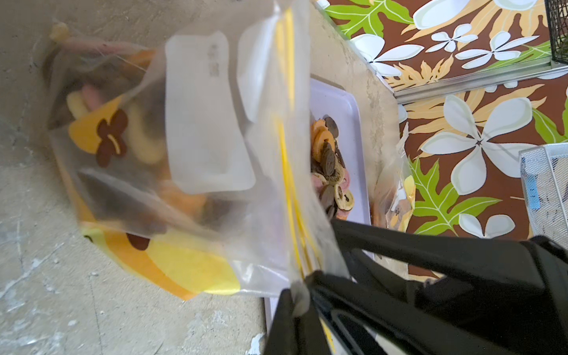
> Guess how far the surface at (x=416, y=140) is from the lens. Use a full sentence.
The z-distance from the camera to the surface at (x=416, y=140) is 77.0 centimeters.
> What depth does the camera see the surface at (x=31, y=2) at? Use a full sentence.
By my estimate, the surface at (x=31, y=2) is 13.6 centimeters from the camera.
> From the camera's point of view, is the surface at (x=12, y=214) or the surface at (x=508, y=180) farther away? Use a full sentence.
Given the surface at (x=508, y=180) and the surface at (x=12, y=214), the farther one from the lens is the surface at (x=508, y=180).
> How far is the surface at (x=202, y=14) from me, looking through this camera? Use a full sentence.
Looking through the camera, the surface at (x=202, y=14) is about 21.8 centimeters away.
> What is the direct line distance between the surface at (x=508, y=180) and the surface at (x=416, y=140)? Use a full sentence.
As the crow flies, the surface at (x=508, y=180) to the surface at (x=416, y=140) is 23.8 centimeters.
